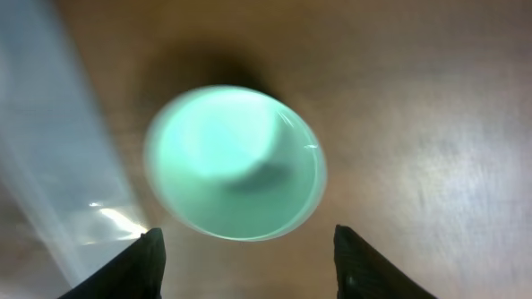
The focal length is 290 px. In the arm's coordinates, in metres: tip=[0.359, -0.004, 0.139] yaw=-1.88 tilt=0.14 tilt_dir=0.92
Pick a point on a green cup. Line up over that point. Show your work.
Green cup: at (236, 170)
Going straight down, the gripper lands at: (268, 113)
Gap right in the image ~ -0.025 m
Gap up in the image ~ -0.054 m
Image right, in the arm's axes = (cos(yaw), sin(yaw)) = (cos(-1.88), sin(-1.88)) = (-0.304, -0.953)
Image up, in the arm's axes = (-sin(yaw), cos(yaw)) = (0.953, -0.304)
Move = gap right * image right + gap up * image up = -0.025 * (-0.304, -0.953) + (-0.054) * (0.953, -0.304) = (-0.044, 0.040) m
Goal = tip + move = (0.359, -0.004) + (-0.044, 0.040) = (0.315, 0.036) m
Length of the move = sqrt((-0.044)**2 + 0.040**2) = 0.059 m
Lined up before moving (within 0.02 m)? 0.059 >= 0.02, so no
